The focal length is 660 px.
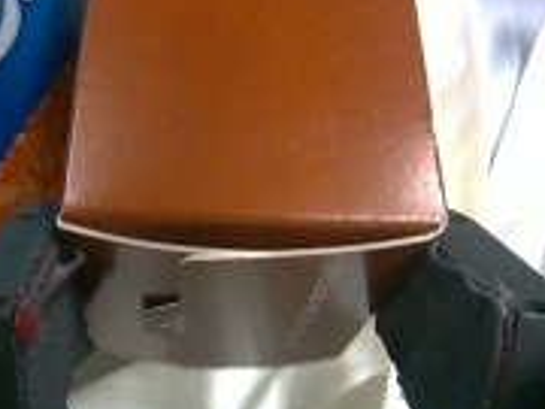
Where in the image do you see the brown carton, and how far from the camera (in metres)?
[255, 49], 0.099 metres

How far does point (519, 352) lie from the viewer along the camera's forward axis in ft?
0.26

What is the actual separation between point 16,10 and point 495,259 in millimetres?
105

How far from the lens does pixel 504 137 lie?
296mm

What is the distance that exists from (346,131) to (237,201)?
1.9 cm

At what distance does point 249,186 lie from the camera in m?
0.09

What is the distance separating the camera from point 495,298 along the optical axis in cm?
8.2

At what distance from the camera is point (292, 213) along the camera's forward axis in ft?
0.29

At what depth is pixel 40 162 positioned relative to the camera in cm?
15.6

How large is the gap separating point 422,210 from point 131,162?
0.04 meters

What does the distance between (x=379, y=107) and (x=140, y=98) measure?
0.03 metres

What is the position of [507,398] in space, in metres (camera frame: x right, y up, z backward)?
(0.027, -0.023, -0.080)

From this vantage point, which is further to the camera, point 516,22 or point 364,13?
point 516,22

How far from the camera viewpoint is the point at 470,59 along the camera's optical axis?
0.696 ft

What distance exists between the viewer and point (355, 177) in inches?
3.66

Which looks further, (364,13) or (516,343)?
(364,13)

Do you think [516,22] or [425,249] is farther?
[516,22]

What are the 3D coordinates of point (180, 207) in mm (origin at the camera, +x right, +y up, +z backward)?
(-12, 0, -87)
